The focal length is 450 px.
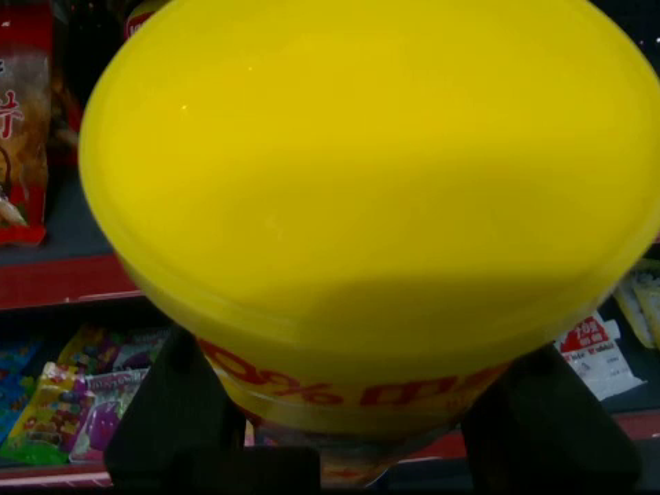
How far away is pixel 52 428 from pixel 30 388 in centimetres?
11.1

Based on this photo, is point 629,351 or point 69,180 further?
point 629,351

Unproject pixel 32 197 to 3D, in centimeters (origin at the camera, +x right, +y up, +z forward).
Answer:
(-28.7, 4.8, 41.7)

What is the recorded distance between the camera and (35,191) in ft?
1.384

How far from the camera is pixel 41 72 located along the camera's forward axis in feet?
1.516

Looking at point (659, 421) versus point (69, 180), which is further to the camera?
point (659, 421)

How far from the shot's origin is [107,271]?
0.382 m

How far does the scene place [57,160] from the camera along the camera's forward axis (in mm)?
493

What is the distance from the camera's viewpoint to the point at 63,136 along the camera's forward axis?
49.8cm

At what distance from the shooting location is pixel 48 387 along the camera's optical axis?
0.741 meters

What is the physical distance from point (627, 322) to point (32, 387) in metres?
1.039

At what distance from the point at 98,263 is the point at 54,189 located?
13.4 cm

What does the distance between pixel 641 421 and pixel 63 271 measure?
31.31 inches

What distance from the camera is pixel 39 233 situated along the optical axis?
0.402 metres

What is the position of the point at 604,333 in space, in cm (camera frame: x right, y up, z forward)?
(43.4, -13.7, 72.0)

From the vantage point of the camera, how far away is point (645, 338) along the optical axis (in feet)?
2.453
